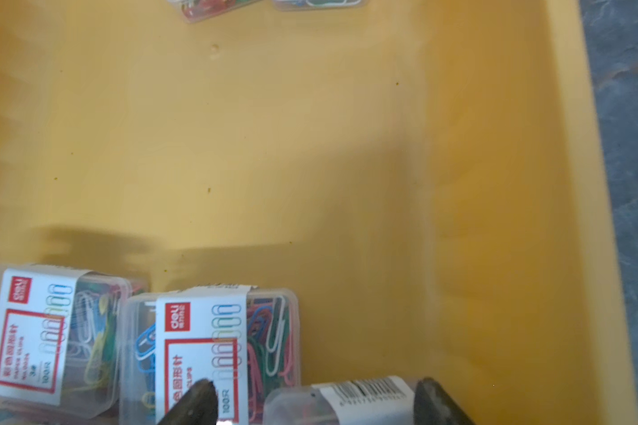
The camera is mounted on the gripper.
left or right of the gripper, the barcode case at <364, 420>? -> right
